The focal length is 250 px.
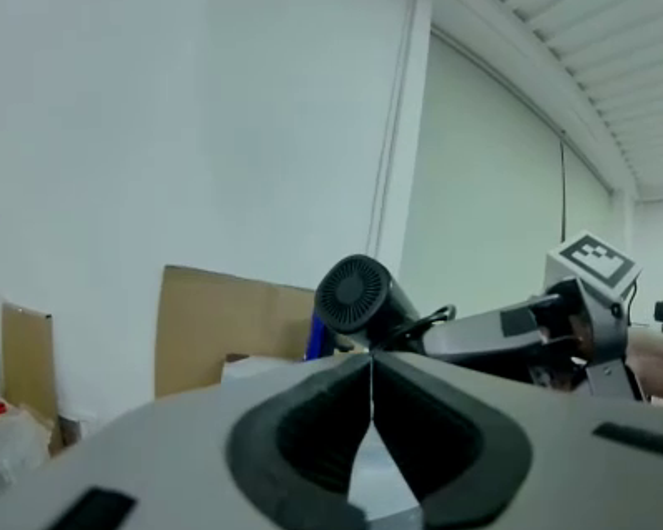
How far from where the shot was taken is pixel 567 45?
91.2 cm

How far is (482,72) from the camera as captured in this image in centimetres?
116.5

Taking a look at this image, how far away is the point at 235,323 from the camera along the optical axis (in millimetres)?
677

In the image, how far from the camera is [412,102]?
2.637 feet

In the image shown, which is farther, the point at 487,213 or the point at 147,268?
the point at 487,213

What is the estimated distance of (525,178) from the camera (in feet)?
4.37

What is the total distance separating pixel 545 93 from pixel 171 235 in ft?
8.22

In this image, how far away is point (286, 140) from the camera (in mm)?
706

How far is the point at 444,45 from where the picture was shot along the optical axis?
1059mm

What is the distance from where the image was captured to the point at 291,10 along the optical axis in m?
0.65

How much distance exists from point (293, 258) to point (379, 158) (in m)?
0.45

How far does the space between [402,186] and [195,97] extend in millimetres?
722

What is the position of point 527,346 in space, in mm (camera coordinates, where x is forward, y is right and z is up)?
(121, 114, -53)

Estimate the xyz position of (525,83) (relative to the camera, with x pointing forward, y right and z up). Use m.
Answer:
(1.229, 1.422, 1.336)

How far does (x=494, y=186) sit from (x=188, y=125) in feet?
4.90

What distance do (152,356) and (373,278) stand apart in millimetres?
726

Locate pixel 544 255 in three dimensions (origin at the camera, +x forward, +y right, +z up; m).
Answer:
(1.453, 1.547, 0.032)

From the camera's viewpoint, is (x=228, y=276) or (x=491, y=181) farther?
(x=491, y=181)

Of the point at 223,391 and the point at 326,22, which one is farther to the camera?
the point at 326,22

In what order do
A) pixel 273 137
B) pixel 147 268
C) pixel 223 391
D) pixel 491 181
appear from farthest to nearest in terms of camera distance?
pixel 491 181, pixel 273 137, pixel 147 268, pixel 223 391

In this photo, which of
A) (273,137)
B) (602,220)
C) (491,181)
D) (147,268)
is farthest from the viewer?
(602,220)

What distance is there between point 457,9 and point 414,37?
627mm

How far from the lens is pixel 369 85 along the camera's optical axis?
77.2cm
